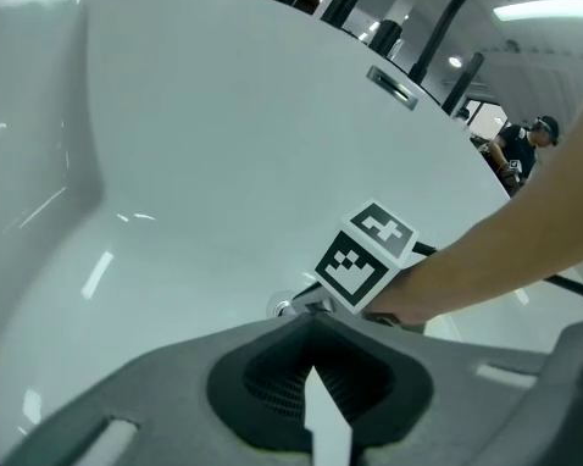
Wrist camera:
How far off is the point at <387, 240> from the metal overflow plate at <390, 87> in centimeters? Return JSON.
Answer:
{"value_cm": 30.8}
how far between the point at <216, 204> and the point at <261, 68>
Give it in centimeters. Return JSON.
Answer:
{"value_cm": 26.2}
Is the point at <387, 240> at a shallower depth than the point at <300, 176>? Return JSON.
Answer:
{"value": true}
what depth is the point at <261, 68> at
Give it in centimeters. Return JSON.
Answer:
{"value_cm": 23.9}
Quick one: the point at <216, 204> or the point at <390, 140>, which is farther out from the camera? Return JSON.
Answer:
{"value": "point at <216, 204>"}
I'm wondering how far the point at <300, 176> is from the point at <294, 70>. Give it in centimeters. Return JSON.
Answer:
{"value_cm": 18.8}
